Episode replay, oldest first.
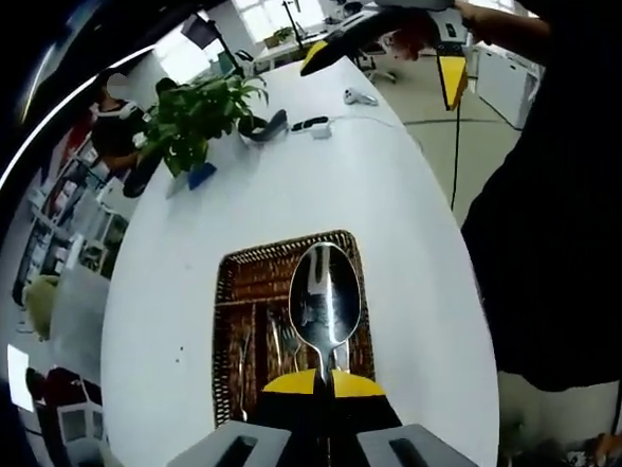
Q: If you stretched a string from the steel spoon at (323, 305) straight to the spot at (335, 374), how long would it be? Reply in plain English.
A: Between the steel spoon at (323, 305) and the spot at (335, 374), the distance is 3.8 centimeters.
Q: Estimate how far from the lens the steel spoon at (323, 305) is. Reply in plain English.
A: The steel spoon at (323, 305) lies at roughly 11.7 centimeters from the camera.
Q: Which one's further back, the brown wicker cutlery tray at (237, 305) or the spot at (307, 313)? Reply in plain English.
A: Of the brown wicker cutlery tray at (237, 305) and the spot at (307, 313), the more distant from the viewpoint is the brown wicker cutlery tray at (237, 305).
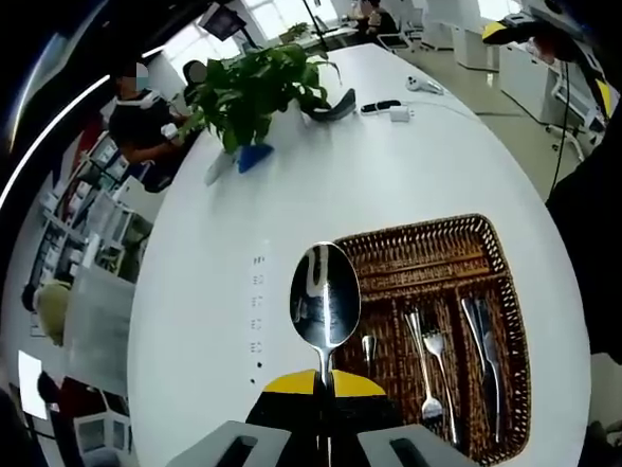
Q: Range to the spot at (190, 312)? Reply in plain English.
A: The camera sees the spot at (190, 312) at a depth of 44.3 centimeters.
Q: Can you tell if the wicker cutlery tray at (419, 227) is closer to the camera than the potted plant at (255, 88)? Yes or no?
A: Yes.
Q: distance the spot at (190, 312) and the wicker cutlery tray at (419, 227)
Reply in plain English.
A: Between the spot at (190, 312) and the wicker cutlery tray at (419, 227), the distance is 50.1 centimeters.
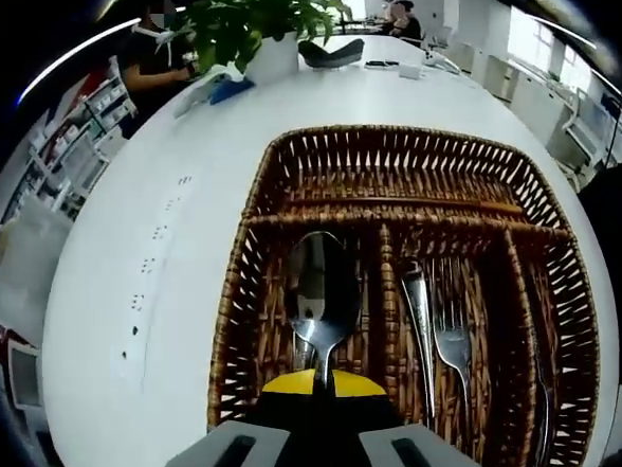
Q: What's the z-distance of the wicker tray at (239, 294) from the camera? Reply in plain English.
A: The depth at the wicker tray at (239, 294) is 11.9 centimeters.
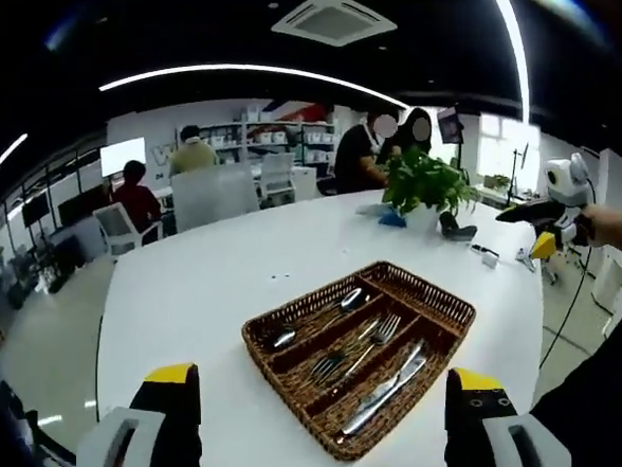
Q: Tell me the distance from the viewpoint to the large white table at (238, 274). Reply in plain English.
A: The large white table at (238, 274) sits 55.4 centimeters from the camera.
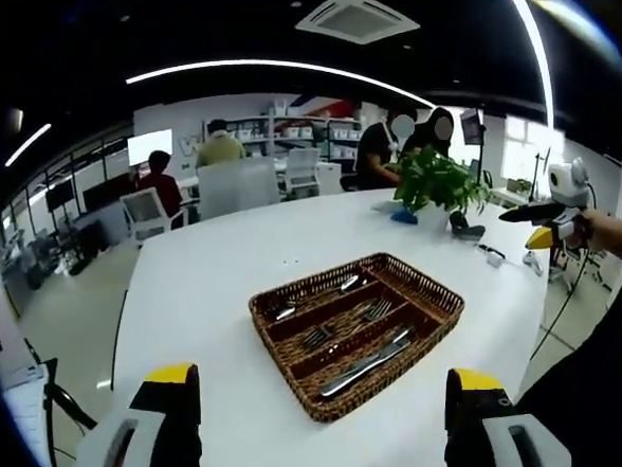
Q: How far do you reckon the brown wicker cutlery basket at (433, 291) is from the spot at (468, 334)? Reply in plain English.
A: The brown wicker cutlery basket at (433, 291) and the spot at (468, 334) are 12.4 centimeters apart.
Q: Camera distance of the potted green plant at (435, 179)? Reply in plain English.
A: The image puts the potted green plant at (435, 179) at a depth of 67.0 centimeters.
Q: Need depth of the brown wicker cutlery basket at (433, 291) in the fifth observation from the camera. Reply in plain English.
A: The camera sees the brown wicker cutlery basket at (433, 291) in the fifth observation at a depth of 41.6 centimeters.
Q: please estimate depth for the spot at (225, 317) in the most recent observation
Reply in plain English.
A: The depth at the spot at (225, 317) in the most recent observation is 41.0 centimeters.
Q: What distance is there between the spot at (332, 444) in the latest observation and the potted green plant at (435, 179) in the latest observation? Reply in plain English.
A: The straight-line distance between the spot at (332, 444) in the latest observation and the potted green plant at (435, 179) in the latest observation is 77.6 centimeters.
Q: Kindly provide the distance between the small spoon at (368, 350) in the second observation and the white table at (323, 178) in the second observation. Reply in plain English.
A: The distance from the small spoon at (368, 350) in the second observation to the white table at (323, 178) in the second observation is 35.4 centimeters.
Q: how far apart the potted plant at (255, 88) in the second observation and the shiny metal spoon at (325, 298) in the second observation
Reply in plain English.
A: The 3D distance between the potted plant at (255, 88) in the second observation and the shiny metal spoon at (325, 298) in the second observation comes to 46.5 centimeters.
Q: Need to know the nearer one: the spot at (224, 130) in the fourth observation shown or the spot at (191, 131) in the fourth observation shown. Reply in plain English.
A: Checking the spot at (224, 130) in the fourth observation shown against the spot at (191, 131) in the fourth observation shown, the one with less depth is the spot at (191, 131) in the fourth observation shown.
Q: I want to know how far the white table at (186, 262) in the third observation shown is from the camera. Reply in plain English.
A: Along the camera's viewing axis, the white table at (186, 262) in the third observation shown is 19.3 centimeters out.
